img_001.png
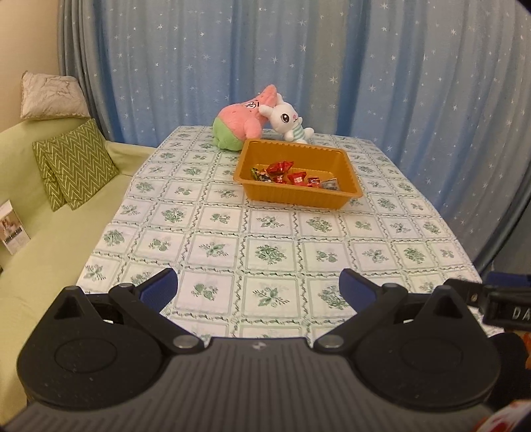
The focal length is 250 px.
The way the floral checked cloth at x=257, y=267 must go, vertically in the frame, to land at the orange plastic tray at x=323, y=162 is up.
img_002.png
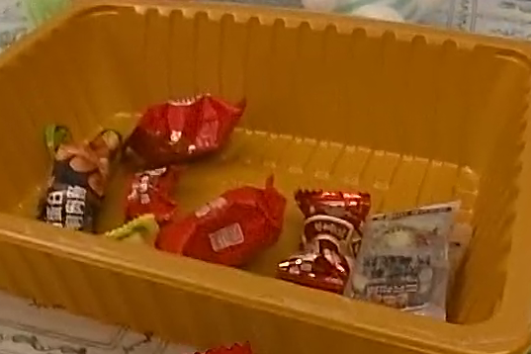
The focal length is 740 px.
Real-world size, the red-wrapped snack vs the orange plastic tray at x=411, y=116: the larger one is the orange plastic tray.
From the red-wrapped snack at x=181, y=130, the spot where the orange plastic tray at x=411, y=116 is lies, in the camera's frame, 11.6 centimeters to the right, 0.9 centimeters up and 0.2 centimeters back.
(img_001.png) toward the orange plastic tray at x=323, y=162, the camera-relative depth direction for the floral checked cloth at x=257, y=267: farther
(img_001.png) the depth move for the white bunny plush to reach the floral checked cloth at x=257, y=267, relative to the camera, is closer
